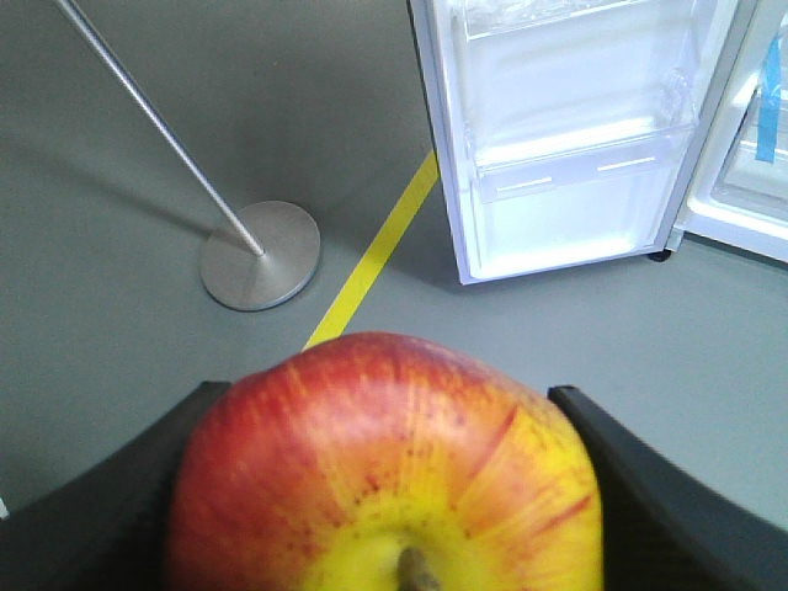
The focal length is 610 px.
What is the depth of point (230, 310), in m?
1.330
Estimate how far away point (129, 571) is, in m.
0.076
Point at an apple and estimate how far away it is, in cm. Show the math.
Location: (382, 462)
Opposite edges: (182, 461), (589, 461)
Span in pixels = 589 - 182 = 407 px
Physical span ≈ 6.2 cm
Distance from the camera = focal length * physical span / span in pixels = 610 * 6.2 / 407 = 9.3 cm
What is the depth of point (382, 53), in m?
1.655
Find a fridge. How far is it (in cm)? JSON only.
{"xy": [606, 129], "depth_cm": 83.7}
